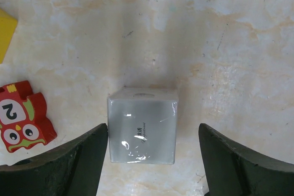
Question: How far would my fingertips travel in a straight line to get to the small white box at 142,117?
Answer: 1.7 cm

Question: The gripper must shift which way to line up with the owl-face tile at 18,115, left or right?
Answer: left

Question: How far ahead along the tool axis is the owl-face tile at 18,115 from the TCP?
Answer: 2.7 cm

